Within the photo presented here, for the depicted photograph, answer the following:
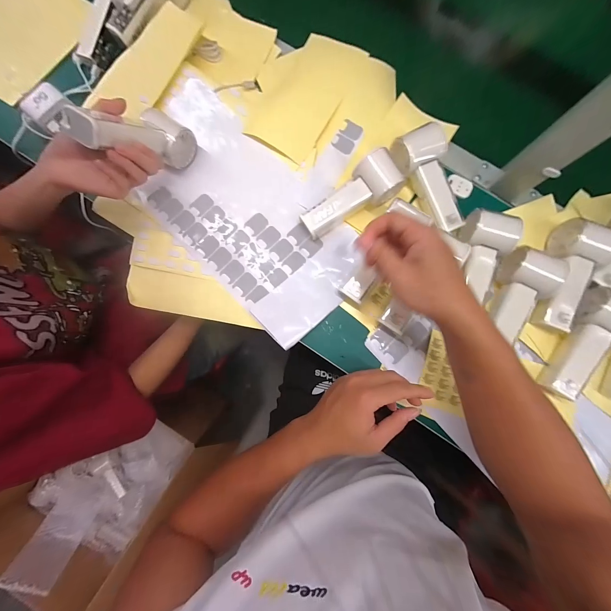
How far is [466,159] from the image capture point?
0.40 metres

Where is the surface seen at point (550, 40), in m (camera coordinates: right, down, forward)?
(0.660, -0.715, 0.695)

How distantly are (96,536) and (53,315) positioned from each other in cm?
88.8

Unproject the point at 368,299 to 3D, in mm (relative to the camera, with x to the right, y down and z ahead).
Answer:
(90, -8, 369)

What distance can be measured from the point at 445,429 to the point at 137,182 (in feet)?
1.74

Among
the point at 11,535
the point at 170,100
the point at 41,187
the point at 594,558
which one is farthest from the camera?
the point at 11,535

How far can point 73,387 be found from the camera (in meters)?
0.27

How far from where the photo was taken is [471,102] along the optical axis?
3.100 ft

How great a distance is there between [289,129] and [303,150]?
40 millimetres

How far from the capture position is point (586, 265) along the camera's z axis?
13.62 inches

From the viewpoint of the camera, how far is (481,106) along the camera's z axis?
3.023ft

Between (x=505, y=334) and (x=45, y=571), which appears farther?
(x=45, y=571)

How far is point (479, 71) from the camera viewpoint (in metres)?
0.87

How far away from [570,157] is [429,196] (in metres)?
0.15

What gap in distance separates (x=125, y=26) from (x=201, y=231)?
337mm

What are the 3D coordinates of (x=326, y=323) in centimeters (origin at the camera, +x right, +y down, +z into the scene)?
(3.1, 2.6, 37.2)

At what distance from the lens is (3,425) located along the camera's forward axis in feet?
0.69

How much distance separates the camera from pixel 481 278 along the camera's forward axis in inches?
13.75

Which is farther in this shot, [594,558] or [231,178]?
[231,178]

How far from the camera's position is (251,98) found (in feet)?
1.32

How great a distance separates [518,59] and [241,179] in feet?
3.27

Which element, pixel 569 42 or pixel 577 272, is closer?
pixel 577 272

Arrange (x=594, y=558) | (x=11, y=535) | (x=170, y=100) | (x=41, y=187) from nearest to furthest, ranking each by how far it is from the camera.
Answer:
(x=594, y=558), (x=41, y=187), (x=170, y=100), (x=11, y=535)
